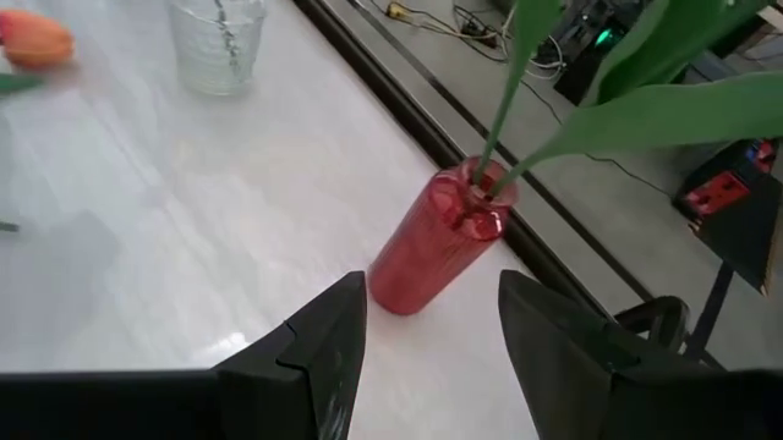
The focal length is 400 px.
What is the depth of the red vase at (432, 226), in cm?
23.3
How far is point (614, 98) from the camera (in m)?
0.121
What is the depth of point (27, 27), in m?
0.279
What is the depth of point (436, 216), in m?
0.214
